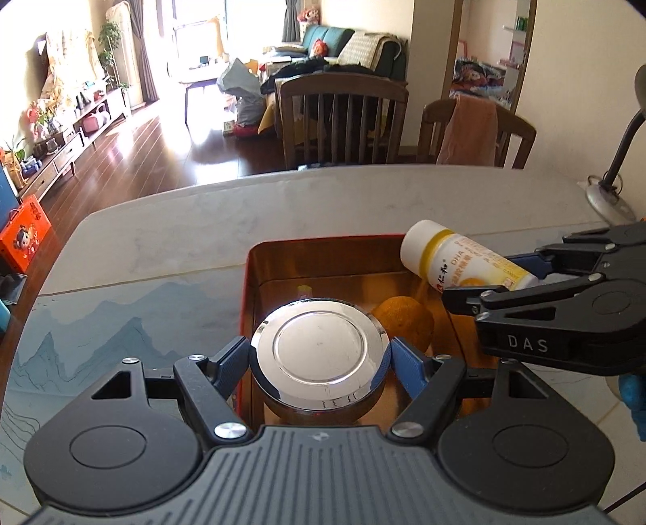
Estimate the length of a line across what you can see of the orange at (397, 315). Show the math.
Real size: about 4.8 cm
Edges: (376, 306), (433, 332)
Size in the image = sqrt((433 - 376)^2 + (332 - 306)^2) = 63 px
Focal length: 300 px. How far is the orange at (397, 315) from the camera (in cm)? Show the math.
Distance from the camera = focal length * real size / size in the image = 300 * 4.8 / 63 = 22.9 cm
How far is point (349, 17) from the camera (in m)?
2.188
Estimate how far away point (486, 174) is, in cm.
47.4
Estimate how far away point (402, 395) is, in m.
0.219
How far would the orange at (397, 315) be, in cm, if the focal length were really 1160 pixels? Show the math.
Distance from the camera = focal length * real size / size in the image = 1160 * 4.8 / 63 = 88.4 cm
